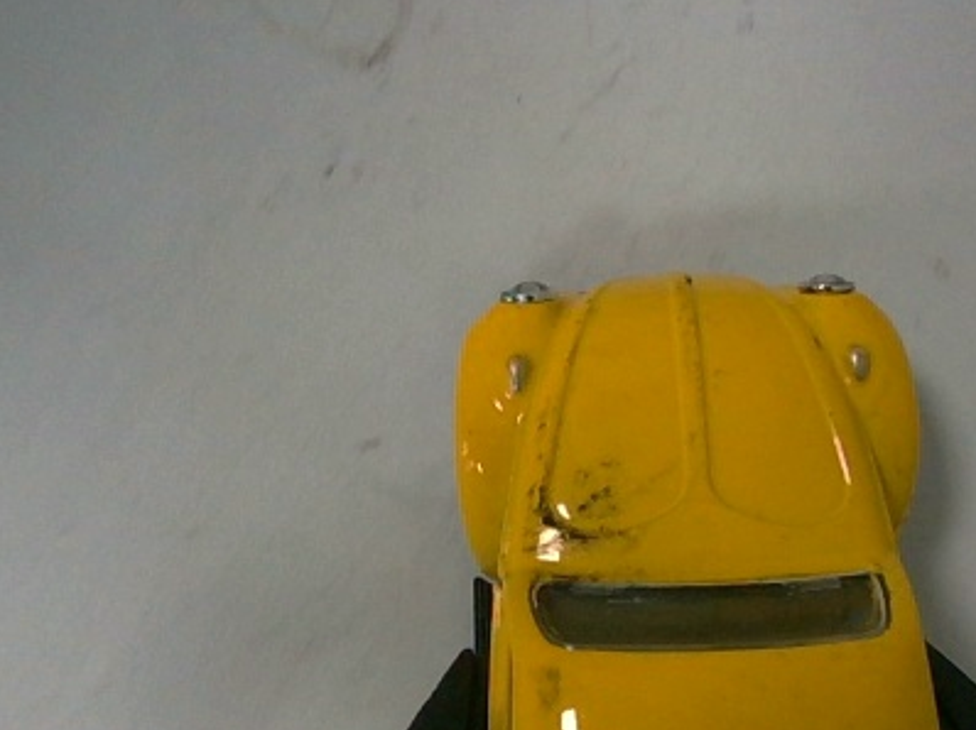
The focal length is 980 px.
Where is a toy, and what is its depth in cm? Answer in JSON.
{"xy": [697, 596], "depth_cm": 8.3}
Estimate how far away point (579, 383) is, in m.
0.091
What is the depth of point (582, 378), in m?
0.091
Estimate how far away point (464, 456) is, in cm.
9.8
